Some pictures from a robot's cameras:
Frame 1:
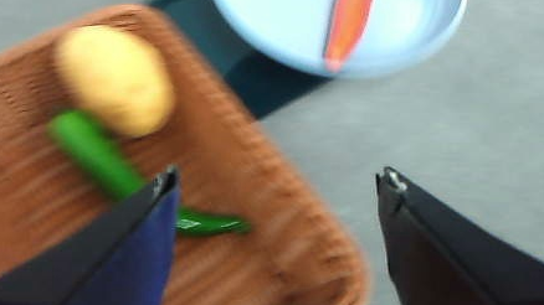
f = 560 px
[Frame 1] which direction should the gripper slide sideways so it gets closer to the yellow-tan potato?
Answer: left
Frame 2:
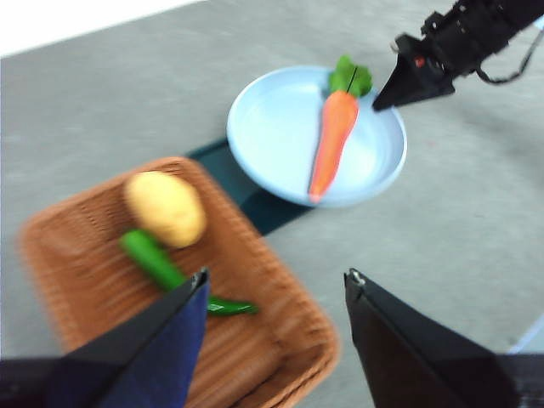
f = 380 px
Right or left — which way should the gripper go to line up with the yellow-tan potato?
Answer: left
